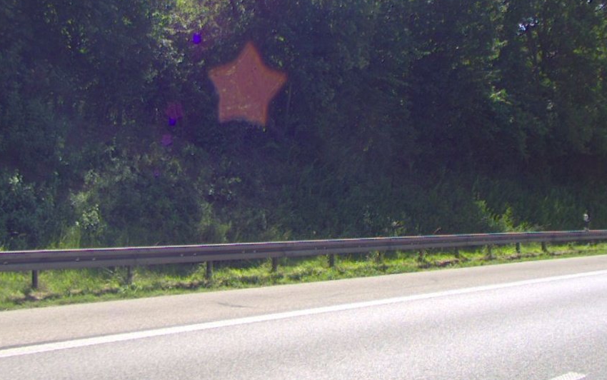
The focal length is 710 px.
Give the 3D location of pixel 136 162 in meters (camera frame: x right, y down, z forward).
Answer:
(-4.89, -0.80, 20.40)

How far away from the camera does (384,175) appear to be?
29.0m

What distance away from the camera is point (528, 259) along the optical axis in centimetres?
2300

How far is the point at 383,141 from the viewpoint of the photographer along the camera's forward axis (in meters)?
30.9

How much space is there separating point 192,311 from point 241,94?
17.4m

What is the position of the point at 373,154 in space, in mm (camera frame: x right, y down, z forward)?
(2771, -1405, 31172)

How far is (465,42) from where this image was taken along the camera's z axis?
33.4 metres

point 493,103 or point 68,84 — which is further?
point 493,103

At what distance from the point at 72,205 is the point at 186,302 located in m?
7.15

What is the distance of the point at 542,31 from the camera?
5342 cm

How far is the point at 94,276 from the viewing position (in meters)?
14.2

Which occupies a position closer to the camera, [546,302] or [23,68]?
[546,302]

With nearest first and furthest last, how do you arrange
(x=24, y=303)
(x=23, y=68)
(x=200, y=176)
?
(x=24, y=303)
(x=23, y=68)
(x=200, y=176)

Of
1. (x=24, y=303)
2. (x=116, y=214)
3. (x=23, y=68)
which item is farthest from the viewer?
(x=23, y=68)

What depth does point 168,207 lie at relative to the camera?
18.6 metres

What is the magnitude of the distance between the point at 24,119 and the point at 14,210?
466 centimetres

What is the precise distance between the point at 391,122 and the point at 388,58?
3.09 metres

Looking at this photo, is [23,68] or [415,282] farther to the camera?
[23,68]

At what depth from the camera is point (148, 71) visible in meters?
23.2

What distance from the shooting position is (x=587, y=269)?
19.6 meters

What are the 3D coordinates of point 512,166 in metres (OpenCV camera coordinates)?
(10.53, -1.18, 40.56)

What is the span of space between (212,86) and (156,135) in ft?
12.9

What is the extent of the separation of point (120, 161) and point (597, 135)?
33.1 m
